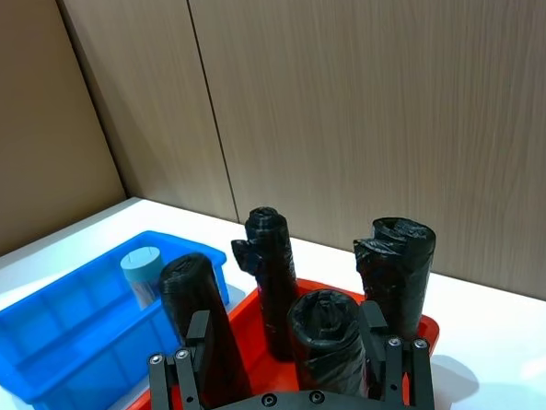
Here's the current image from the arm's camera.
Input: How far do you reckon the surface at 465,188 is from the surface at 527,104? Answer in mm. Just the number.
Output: 103
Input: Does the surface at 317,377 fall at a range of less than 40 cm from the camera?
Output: Yes.
